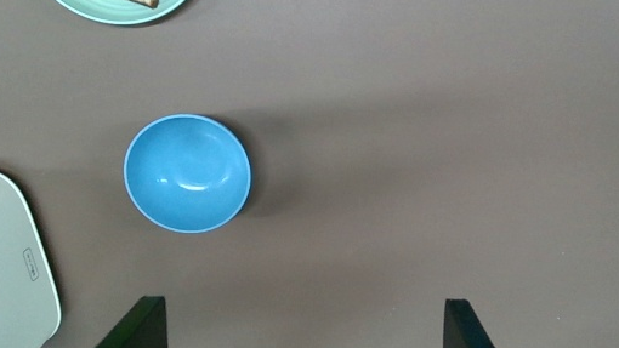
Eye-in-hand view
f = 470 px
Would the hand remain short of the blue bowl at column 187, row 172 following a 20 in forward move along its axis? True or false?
false

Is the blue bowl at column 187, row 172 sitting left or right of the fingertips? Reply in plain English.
The lateral correction needed for the blue bowl at column 187, row 172 is to the left.

